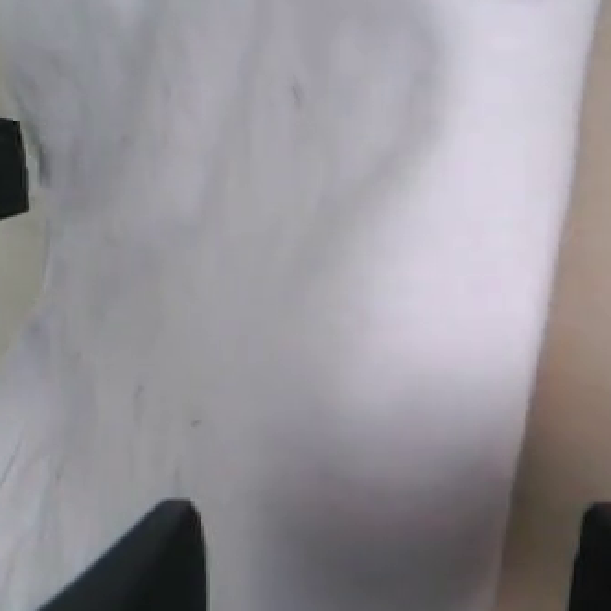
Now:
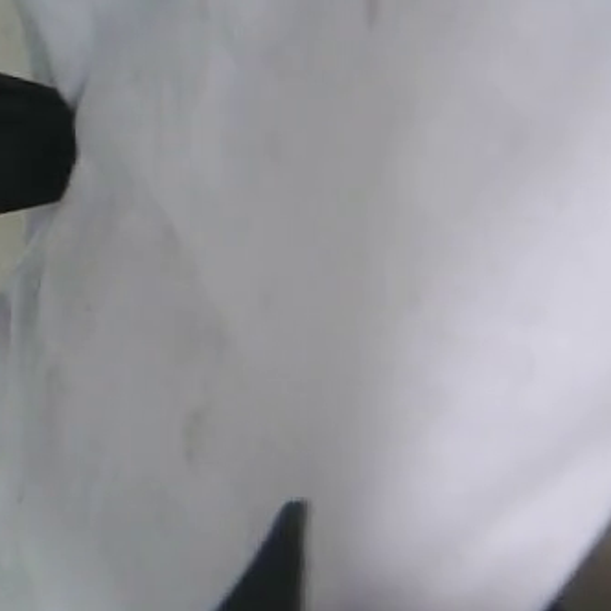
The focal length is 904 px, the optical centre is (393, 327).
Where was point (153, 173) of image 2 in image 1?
[149, 220]
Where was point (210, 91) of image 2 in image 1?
[186, 162]
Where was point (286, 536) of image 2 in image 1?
on the gripper
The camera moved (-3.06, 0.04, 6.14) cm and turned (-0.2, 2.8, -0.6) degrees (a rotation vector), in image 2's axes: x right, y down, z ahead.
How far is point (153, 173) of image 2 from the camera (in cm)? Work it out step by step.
In image 1: (149, 220)
Lens distortion: small
Corrected for the turn = (149, 220) rotated by (0.2, -2.8, 0.6) degrees = (102, 212)
Parallax in x = 102 - 153 = -51 px
Pixels from centre = 102 - 393 = -291 px
Depth = (focal length * move right - pixels from centre * move ahead) / parallax = (904 * (-3.06) - (-291) * 6.14) / (-51) = (-2766.24 - (-1786.74)) / (-51) = -979.5 / (-51) = 19.2 cm
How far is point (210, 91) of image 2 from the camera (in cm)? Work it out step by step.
In image 1: (186, 162)
Lens distortion: small
Corrected for the turn = (186, 162) rotated by (0.2, -2.8, 0.6) degrees = (141, 154)
Parallax in x = 141 - 210 = -69 px
Pixels from centre = 141 - 393 = -252 px
Depth = (focal length * move right - pixels from centre * move ahead) / parallax = (904 * (-3.06) - (-252) * 6.14) / (-69) = (-2766.24 - (-1547.28)) / (-69) = -1218.96 / (-69) = 17.7 cm
